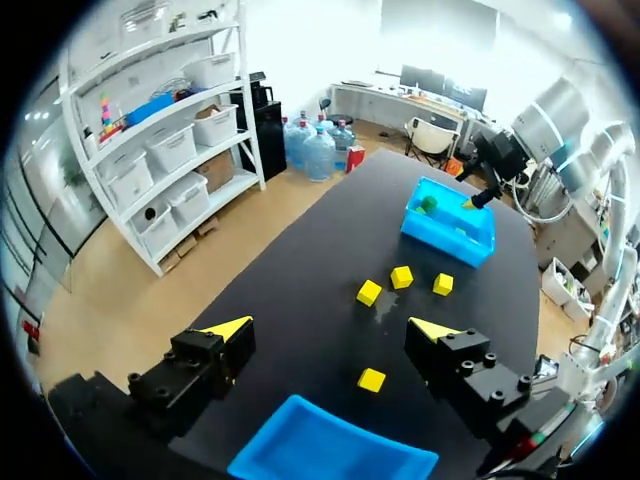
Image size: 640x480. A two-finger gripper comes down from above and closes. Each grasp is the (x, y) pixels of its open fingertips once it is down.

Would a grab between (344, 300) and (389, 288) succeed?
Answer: Yes

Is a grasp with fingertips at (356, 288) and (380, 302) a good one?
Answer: Yes

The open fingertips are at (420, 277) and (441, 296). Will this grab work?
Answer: No

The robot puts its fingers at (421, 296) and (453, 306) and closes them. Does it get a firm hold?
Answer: No

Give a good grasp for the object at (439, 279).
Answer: [[427, 281], [452, 295]]

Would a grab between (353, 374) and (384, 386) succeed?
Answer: Yes

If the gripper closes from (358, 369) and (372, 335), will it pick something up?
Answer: No

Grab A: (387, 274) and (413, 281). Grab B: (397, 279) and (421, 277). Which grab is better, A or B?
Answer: A

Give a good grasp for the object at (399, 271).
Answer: [[381, 278], [417, 280]]

